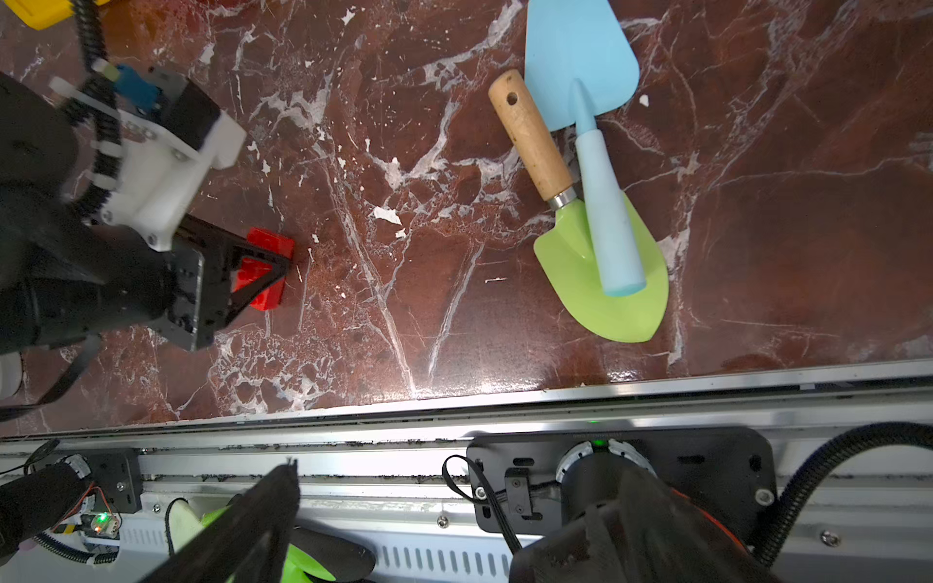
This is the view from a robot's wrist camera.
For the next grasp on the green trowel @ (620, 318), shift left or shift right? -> right
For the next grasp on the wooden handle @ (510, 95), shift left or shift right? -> right
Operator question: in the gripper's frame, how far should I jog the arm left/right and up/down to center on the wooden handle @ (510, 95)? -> right by 3.9 cm, up by 9.9 cm
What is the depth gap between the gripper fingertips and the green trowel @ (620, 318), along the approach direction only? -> approx. 13.1 cm
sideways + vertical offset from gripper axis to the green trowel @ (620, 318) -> right by 11.6 cm, down by 2.8 cm
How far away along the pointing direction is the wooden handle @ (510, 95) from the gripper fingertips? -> approx. 17.9 cm
